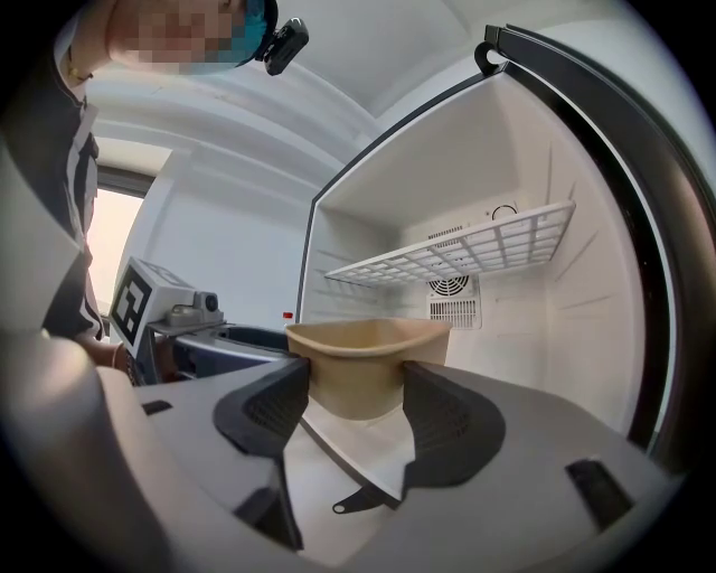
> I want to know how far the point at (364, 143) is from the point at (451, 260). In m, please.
1.007 m.
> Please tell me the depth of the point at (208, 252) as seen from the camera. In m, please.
0.589 m.
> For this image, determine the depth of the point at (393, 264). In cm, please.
24.2 cm.
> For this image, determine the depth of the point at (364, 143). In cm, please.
82.3 cm.
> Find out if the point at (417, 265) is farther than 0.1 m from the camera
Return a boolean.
True
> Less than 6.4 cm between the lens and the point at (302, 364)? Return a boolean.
False
